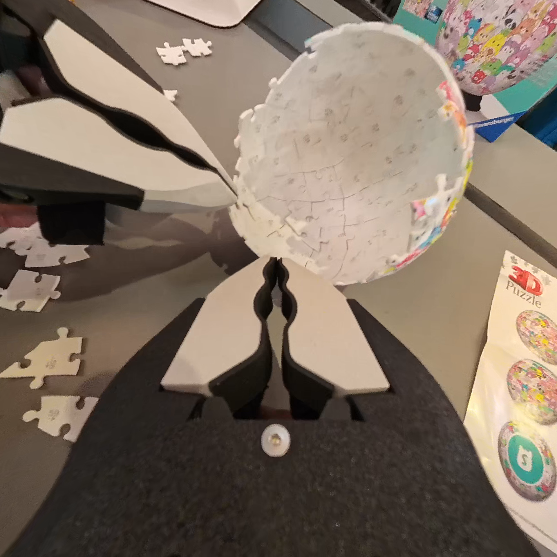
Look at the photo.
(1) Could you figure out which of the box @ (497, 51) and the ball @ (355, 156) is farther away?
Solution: box
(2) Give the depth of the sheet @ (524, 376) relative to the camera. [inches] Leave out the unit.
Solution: 7.2
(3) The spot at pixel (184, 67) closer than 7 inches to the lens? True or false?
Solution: False.
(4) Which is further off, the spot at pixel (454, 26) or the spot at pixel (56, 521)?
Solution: spot at pixel (454, 26)
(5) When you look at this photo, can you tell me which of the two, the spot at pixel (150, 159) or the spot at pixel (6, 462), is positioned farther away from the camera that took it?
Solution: spot at pixel (6, 462)
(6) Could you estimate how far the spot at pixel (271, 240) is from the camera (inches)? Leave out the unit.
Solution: 5.8
